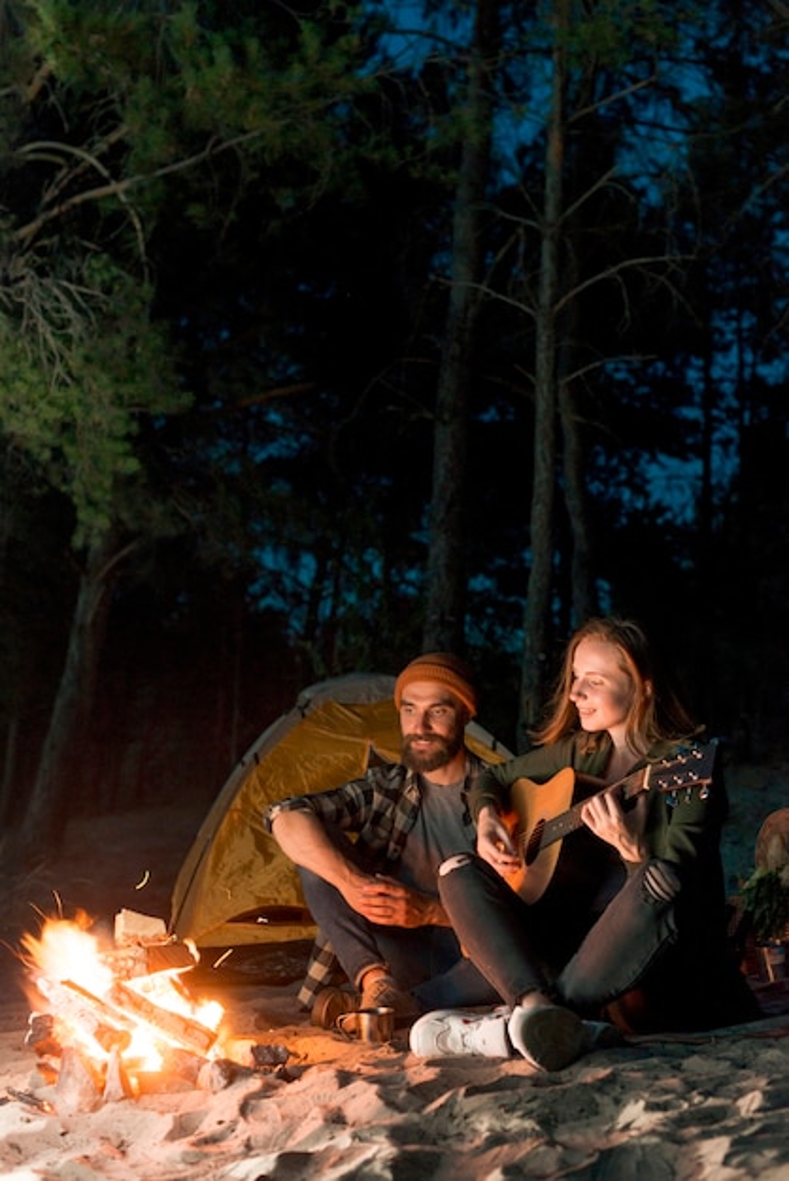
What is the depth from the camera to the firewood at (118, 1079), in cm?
333.8
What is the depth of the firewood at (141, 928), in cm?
375.2
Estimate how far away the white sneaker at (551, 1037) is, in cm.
318.6
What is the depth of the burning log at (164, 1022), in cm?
352.9
